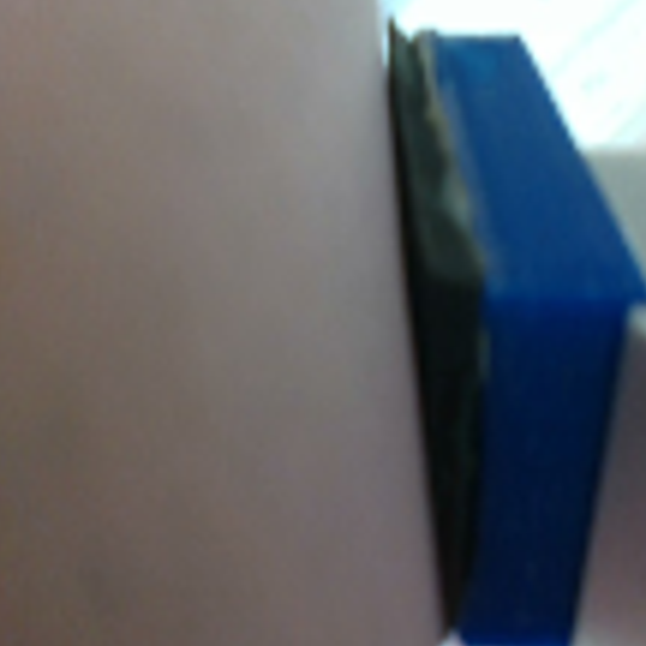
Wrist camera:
**What depth does the camera see the surface at (601, 104) at?
A: 19.7 cm
B: 40.4 cm**
B

**The surface at (607, 110) from the surface at (601, 104), distance?**
0.5 cm

**What's the depth of the surface at (619, 44) in this frame?
A: 21.5 cm
B: 6.5 cm
C: 11.8 cm
D: 39.2 cm**
D

**Camera distance of the surface at (583, 110)?
A: 81.0 cm
B: 40.5 cm**
B

